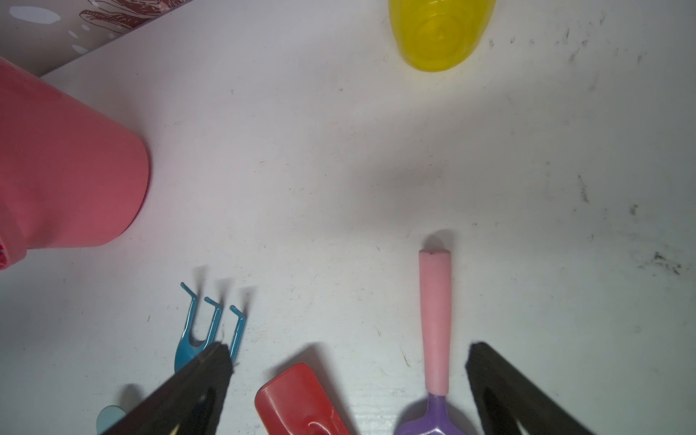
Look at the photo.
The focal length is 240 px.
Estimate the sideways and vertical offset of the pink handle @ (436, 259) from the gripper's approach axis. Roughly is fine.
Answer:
7cm to the right / 3cm down
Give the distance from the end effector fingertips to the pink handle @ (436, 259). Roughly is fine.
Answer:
12cm
